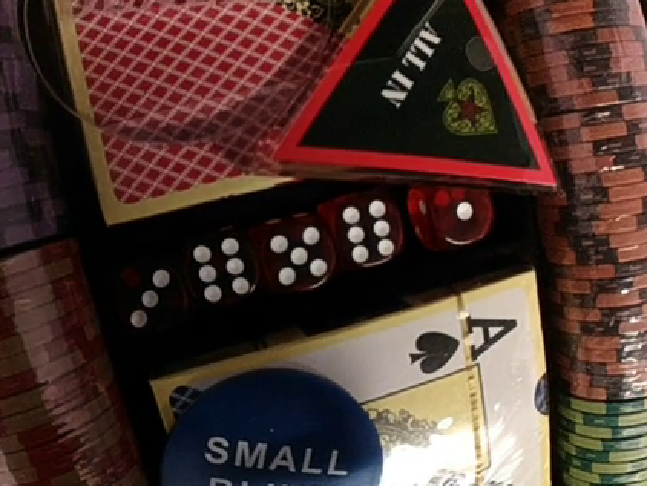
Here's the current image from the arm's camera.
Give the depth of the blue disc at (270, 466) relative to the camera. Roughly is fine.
The depth is 4 inches.
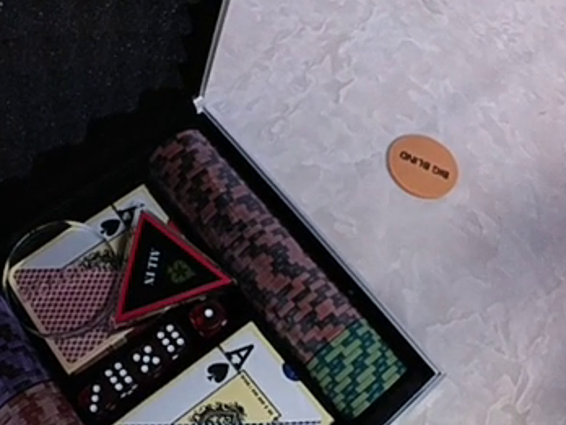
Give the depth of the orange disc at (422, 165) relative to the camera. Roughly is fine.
The depth is 15 inches.
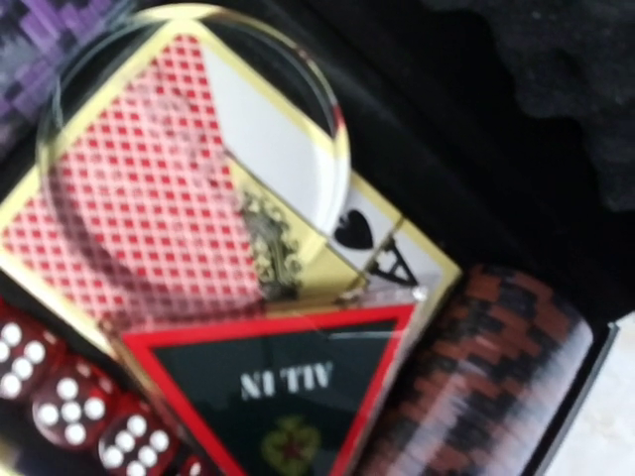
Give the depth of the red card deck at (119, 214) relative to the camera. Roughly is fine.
The depth is 4 inches.
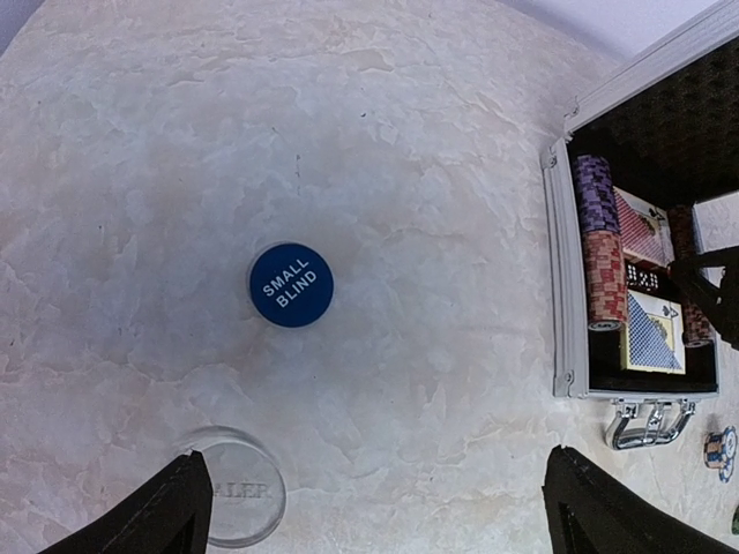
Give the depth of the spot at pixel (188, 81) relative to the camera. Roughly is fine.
The depth is 10 inches.
